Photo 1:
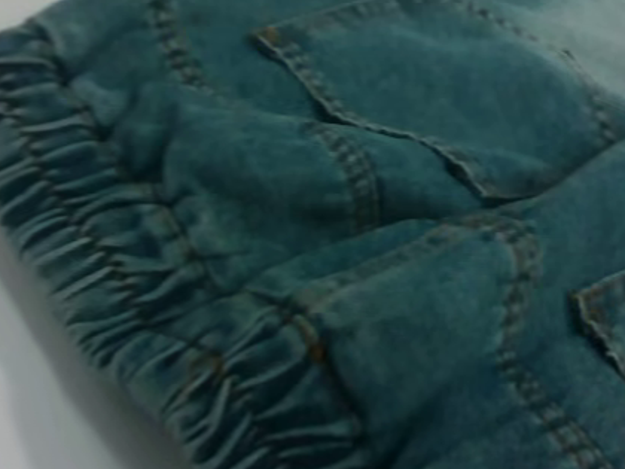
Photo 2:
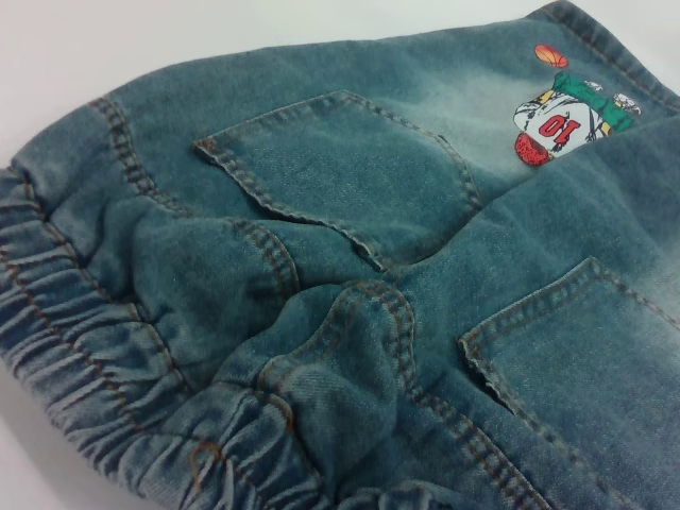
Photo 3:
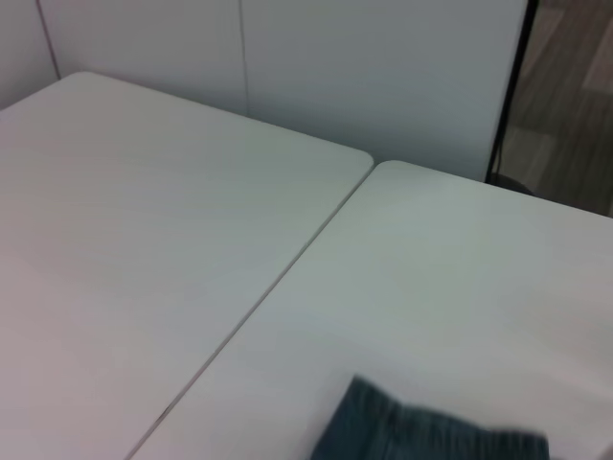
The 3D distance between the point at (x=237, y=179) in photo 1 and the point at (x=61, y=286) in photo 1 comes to 7 centimeters.
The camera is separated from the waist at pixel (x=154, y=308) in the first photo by 24 centimeters.
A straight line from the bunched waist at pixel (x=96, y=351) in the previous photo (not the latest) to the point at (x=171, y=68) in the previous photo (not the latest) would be 16 centimeters long.
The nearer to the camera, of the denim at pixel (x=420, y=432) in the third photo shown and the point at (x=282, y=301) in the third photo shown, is the denim at pixel (x=420, y=432) in the third photo shown.
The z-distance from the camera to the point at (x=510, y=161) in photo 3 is 185 centimeters.
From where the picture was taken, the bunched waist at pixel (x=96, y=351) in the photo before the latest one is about 23 centimeters away.
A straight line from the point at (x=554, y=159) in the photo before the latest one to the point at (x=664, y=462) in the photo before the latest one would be 17 centimeters long.
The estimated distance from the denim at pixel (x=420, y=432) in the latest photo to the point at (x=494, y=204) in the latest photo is 35 centimeters.
